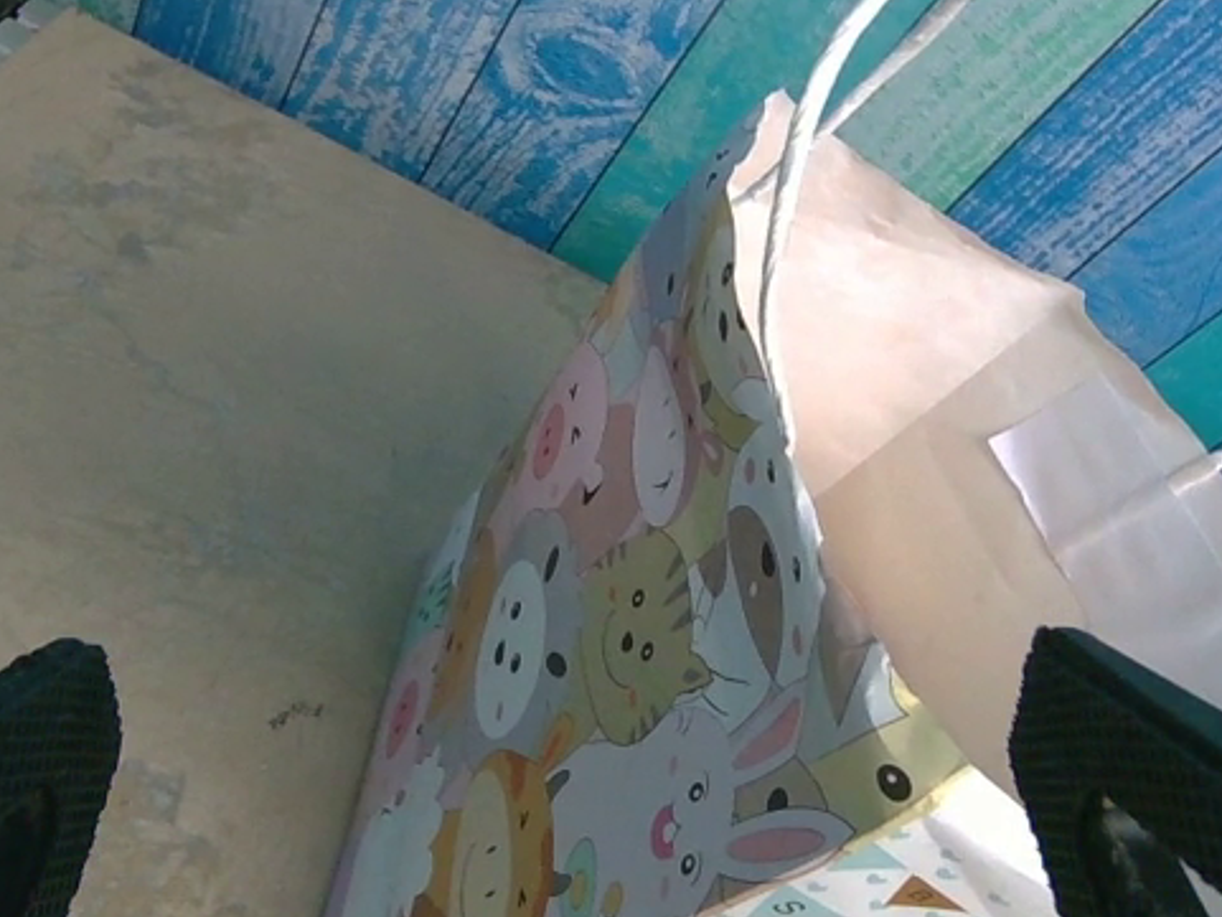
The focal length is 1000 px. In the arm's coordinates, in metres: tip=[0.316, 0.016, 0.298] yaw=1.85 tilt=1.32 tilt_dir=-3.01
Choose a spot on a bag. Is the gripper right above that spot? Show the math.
Bag: pixel (646, 717)
Spot straight below the gripper: below the picture
Offset right in the picture ≈ 0.070 m
Offset up in the picture ≈ 0.052 m
Picture right, in the arm's axes = (cos(yaw), sin(yaw)) = (cos(1.85), sin(1.85)) = (-0.276, 0.961)
Picture up, in the arm's axes = (-sin(yaw), cos(yaw)) = (-0.961, -0.276)
Move = offset right × picture right + offset up × picture up = 0.070 × (-0.276, 0.961) + 0.052 × (-0.961, -0.276) = (-0.069, 0.053) m
Target = tip + move = (0.316, 0.016) + (-0.069, 0.053) = (0.247, 0.069) m
Length of the move = √((-0.069)² + 0.053²) = 0.087 m
Lined up (within 0.02 m)? 0.087 ≥ 0.02, so no
